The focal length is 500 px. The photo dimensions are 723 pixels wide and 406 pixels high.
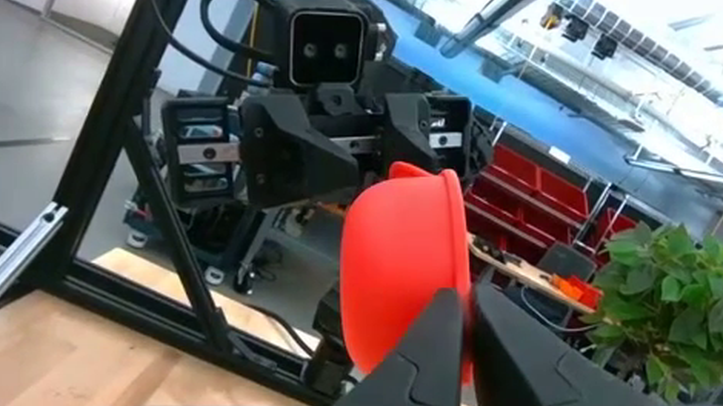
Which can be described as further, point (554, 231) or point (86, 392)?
point (554, 231)

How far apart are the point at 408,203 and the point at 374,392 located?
0.058m

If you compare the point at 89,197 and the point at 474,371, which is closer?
the point at 474,371

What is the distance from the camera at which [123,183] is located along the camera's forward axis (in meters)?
3.049

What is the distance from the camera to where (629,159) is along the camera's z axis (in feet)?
15.970

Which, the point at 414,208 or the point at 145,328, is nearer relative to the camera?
the point at 414,208

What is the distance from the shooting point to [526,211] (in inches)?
166.60

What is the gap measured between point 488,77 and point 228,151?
16.369ft

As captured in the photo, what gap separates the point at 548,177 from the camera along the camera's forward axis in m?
4.356

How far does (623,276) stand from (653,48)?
166.51 inches

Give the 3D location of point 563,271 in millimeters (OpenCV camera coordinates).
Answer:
(1549, 523, 3663)

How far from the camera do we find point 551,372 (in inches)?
2.51

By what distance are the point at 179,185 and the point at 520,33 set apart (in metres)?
4.975

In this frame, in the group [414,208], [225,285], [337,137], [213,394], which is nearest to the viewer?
[414,208]

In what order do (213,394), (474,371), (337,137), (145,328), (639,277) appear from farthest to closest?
(145,328), (213,394), (639,277), (337,137), (474,371)

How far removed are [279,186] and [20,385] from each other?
0.383 meters

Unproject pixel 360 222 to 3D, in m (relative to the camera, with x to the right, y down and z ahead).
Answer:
(0.000, 0.005, 0.116)

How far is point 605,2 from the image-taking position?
3.801 m

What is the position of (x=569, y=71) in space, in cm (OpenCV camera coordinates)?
(198.6, -124.9, 461.5)

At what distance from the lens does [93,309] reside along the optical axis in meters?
0.616

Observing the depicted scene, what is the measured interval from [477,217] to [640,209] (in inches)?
70.39

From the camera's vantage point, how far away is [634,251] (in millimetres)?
509

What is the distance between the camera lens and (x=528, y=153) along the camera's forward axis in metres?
4.567
